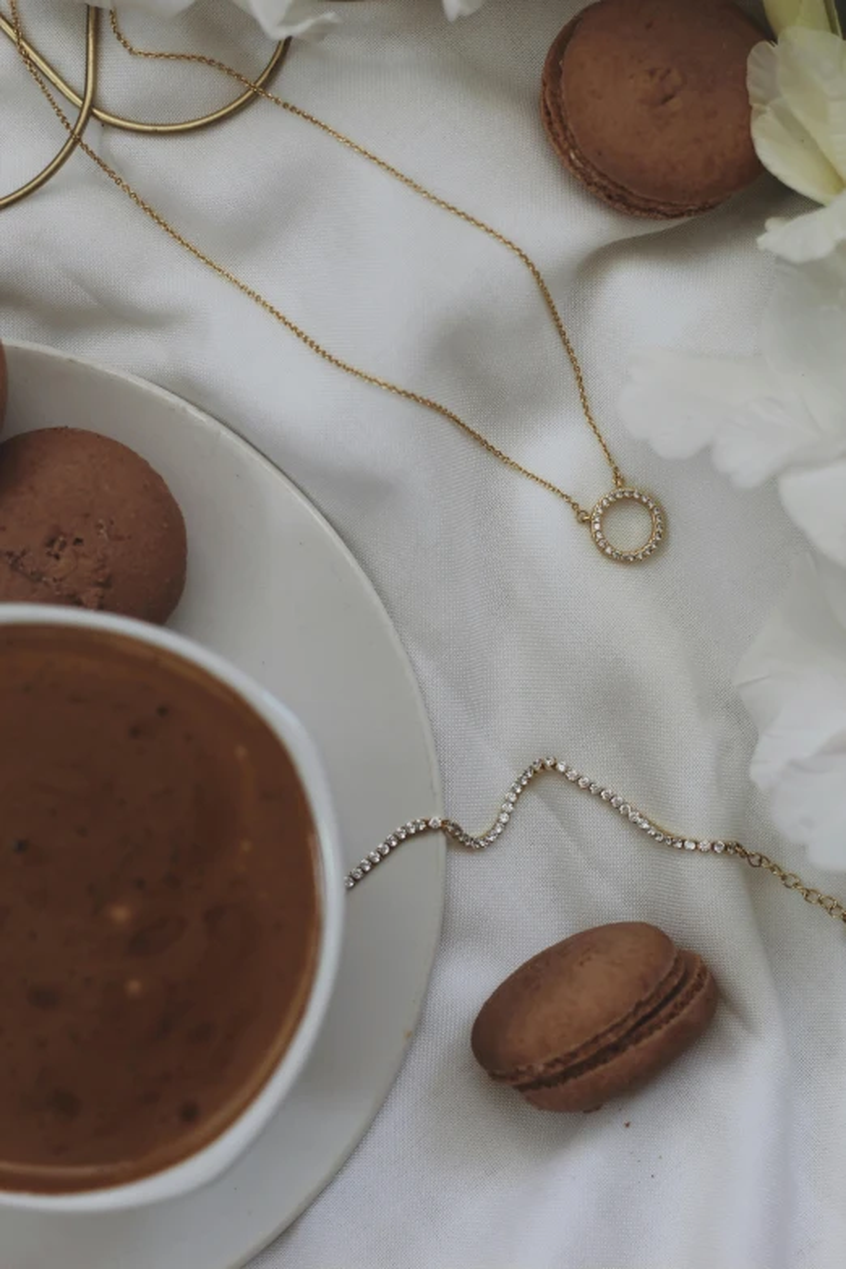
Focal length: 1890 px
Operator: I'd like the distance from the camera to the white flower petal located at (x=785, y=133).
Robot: approx. 32.5 cm
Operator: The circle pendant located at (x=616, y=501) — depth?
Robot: approx. 35.6 cm
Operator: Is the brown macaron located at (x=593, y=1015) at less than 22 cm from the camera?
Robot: no
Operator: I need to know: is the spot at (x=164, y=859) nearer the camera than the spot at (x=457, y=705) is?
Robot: yes
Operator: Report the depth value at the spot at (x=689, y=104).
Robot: approx. 33.6 cm
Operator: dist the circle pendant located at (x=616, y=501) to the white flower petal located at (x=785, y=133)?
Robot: approx. 7.3 cm
